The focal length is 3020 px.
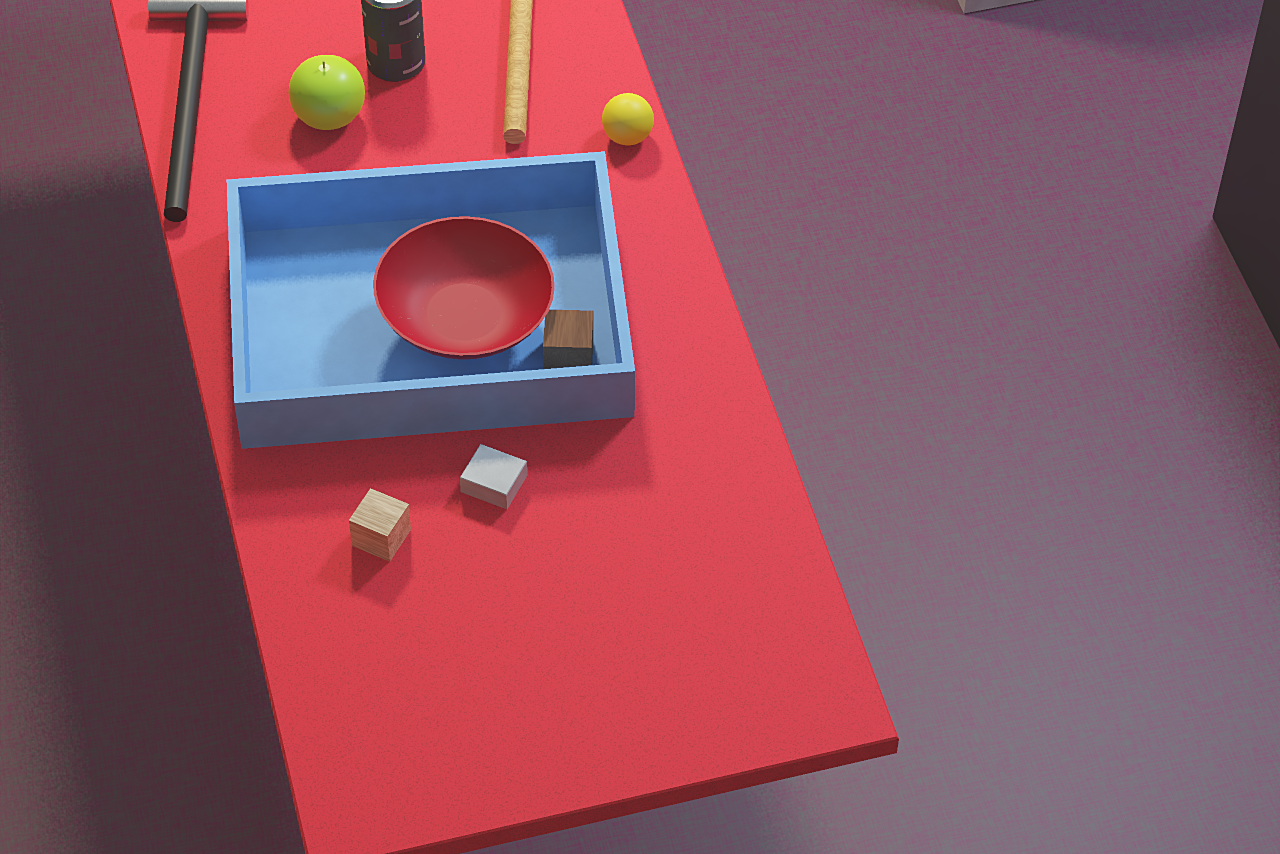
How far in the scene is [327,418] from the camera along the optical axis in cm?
303.4

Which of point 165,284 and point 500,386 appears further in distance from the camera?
point 165,284

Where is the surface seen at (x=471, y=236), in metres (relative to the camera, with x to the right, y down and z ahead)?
(-0.176, -0.199, 3.165)

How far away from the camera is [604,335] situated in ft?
10.328

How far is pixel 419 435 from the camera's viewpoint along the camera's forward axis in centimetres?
307.0

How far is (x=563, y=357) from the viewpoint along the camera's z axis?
3088 mm

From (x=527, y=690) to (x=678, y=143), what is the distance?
1.597m

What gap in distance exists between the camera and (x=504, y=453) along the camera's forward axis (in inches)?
119.10

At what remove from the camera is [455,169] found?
319.1 centimetres

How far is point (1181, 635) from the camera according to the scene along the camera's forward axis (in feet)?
12.537

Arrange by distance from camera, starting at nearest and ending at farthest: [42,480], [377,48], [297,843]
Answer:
1. [377,48]
2. [297,843]
3. [42,480]

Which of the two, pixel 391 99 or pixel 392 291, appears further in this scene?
pixel 391 99

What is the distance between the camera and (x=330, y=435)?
120.33 inches

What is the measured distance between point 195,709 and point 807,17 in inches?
57.21

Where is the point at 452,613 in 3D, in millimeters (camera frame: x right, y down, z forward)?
(-182, 181, 2937)

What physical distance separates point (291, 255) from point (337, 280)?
62 mm

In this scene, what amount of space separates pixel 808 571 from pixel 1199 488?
114.4 centimetres
